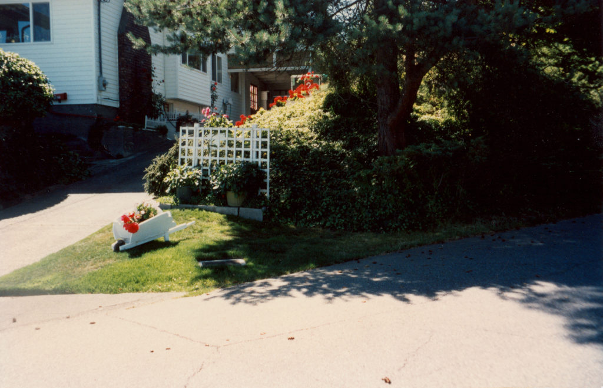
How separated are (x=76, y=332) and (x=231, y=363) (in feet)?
5.73

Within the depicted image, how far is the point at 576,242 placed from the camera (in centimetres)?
692

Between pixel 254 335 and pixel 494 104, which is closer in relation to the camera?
pixel 254 335

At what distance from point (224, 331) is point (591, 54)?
9523 mm

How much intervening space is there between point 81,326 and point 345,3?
24.7ft

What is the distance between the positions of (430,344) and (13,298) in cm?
492

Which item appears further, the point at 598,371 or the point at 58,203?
the point at 58,203

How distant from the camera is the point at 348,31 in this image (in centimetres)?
755

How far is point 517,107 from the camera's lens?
9.31m

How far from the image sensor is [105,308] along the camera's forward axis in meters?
5.05

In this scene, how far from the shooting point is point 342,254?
6.94m

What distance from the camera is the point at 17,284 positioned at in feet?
19.2

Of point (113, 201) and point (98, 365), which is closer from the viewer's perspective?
point (98, 365)

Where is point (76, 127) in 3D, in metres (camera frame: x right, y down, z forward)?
(-7.29, -2.15, 14.86)

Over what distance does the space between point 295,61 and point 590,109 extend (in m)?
6.30

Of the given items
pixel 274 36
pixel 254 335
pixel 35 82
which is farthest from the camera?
pixel 35 82

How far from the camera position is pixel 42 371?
3.44 m

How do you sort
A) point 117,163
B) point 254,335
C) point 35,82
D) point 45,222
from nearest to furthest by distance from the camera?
1. point 254,335
2. point 45,222
3. point 35,82
4. point 117,163

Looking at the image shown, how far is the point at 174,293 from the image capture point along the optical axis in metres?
5.53

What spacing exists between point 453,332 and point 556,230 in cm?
512

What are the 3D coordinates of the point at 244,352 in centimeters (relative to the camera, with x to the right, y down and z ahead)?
(-46, 127, 367)

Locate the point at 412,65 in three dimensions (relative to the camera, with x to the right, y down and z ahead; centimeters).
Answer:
(218, -253, 900)

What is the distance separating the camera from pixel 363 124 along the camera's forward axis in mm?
11359
